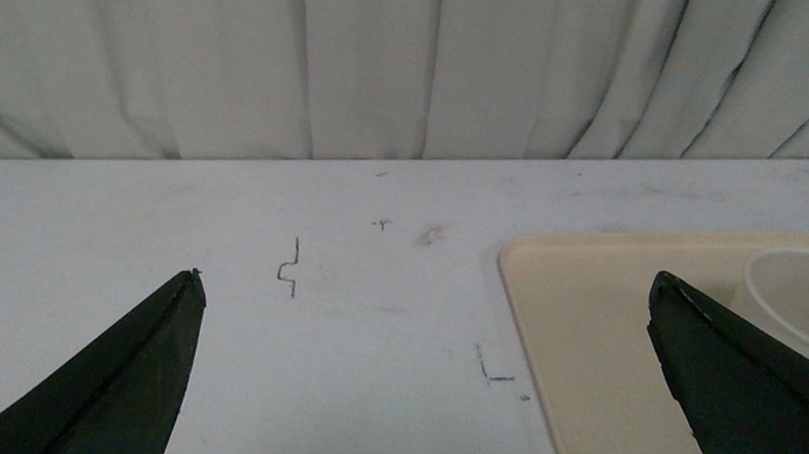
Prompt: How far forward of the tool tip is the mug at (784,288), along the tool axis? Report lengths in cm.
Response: Roughly 19.6 centimetres.

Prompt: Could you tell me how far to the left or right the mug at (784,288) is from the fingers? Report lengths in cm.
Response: 27.5 centimetres to the right.

